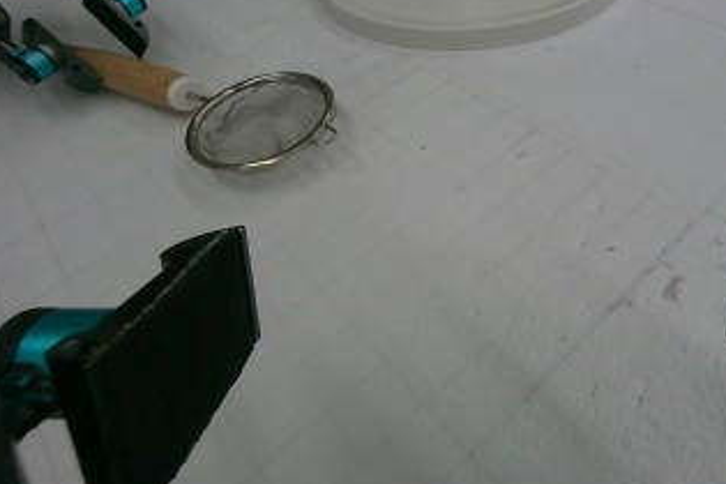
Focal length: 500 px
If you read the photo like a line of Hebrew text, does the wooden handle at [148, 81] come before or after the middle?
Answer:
After.
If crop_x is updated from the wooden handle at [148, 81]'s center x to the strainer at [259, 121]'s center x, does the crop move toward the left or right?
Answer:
Right.
